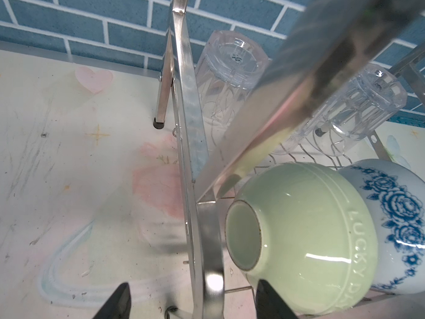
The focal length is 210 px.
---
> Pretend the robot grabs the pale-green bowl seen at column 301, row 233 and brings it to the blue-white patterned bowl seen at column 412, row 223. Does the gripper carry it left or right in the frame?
right
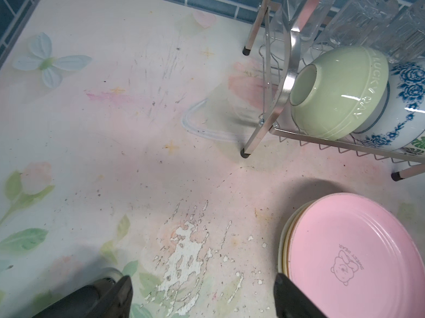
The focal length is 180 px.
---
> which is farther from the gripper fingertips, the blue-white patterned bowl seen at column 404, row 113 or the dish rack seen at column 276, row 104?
the blue-white patterned bowl
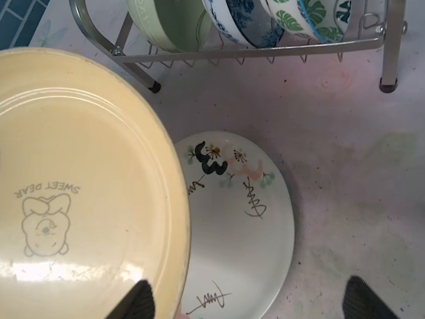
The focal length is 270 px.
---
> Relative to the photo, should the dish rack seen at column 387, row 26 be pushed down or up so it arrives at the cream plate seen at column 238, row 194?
down
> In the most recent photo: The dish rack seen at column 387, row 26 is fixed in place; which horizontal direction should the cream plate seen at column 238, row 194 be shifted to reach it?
right
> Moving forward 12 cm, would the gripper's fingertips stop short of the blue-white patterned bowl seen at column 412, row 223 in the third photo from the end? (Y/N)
N
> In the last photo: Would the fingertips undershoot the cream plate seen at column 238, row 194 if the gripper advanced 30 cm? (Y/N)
N
